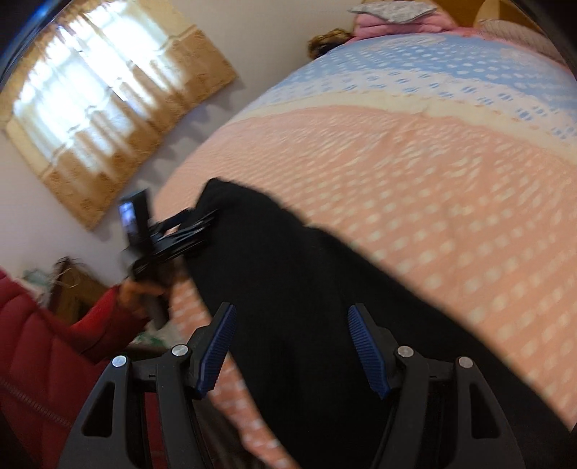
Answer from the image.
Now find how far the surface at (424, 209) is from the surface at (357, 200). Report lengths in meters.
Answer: 0.069
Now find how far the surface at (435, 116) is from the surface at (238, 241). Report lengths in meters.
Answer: 0.313
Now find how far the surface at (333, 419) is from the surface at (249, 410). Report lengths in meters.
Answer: 0.071
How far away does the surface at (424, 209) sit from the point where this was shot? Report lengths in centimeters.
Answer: 15.6
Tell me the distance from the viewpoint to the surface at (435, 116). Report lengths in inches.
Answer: 8.6
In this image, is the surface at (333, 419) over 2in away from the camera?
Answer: yes
